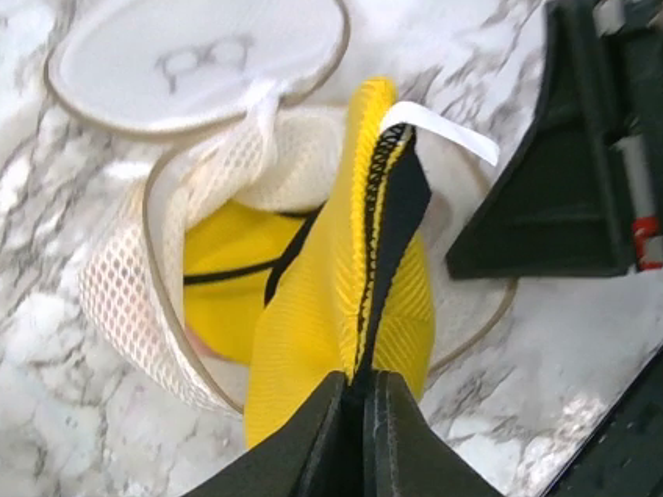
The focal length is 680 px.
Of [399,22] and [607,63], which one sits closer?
[607,63]

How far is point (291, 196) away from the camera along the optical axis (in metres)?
0.33

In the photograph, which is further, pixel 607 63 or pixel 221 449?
pixel 221 449

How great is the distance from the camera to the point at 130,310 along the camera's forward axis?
0.27m

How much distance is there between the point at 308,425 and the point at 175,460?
0.889ft

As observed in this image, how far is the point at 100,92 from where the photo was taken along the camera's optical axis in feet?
1.37

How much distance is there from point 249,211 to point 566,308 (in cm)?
18.3

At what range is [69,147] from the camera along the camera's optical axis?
40.7 centimetres

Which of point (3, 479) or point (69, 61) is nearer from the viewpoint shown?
point (3, 479)

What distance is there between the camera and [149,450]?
354mm

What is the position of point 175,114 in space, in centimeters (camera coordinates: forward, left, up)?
(41.3, 9.0, 7.7)

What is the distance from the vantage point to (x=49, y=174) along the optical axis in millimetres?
403

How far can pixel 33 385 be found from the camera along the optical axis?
1.200 feet

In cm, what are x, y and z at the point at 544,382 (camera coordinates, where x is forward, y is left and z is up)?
(35.9, -11.7, -7.3)

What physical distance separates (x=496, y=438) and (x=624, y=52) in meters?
0.21

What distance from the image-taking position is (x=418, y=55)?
42.3 centimetres

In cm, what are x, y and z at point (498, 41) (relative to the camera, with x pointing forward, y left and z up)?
(42.5, -10.5, 12.9)

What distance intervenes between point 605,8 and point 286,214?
0.600 ft

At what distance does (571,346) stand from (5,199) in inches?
12.89

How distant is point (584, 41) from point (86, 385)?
0.29 m

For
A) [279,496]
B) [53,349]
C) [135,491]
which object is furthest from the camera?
[53,349]

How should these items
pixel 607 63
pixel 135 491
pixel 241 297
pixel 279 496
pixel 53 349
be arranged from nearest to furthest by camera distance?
pixel 279 496
pixel 607 63
pixel 241 297
pixel 135 491
pixel 53 349

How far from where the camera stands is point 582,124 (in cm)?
23.7
